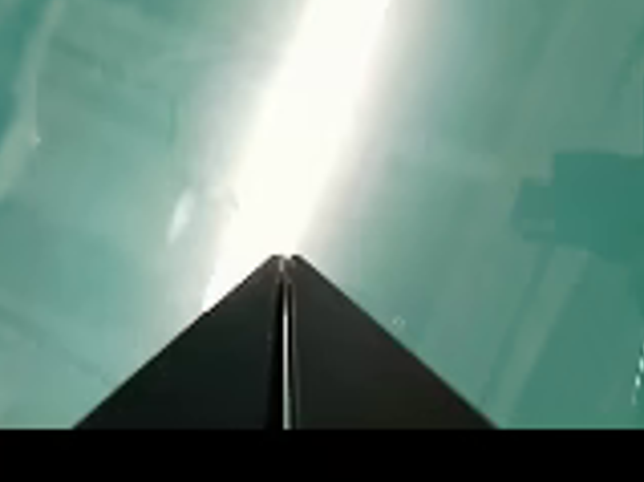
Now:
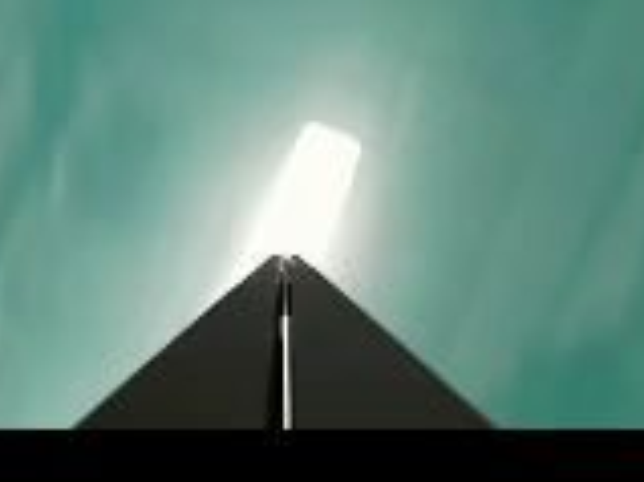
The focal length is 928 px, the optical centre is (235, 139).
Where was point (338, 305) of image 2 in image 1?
on the gripper
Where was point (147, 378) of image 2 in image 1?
on the gripper
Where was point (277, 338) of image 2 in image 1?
on the gripper
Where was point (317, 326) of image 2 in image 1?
on the gripper
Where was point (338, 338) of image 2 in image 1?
on the gripper
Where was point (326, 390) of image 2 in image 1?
on the gripper
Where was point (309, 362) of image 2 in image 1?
on the gripper
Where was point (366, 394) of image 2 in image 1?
on the gripper
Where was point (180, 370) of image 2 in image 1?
on the gripper
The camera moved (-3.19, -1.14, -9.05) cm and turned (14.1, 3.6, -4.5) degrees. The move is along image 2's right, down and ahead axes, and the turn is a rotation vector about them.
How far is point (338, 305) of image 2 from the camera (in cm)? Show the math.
Same point in image 1: it moves with the camera, so can't triangulate
Estimated depth ~ 14.2 cm
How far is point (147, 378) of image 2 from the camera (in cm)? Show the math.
Same point in image 1: it moves with the camera, so can't triangulate
Estimated depth ~ 11.6 cm
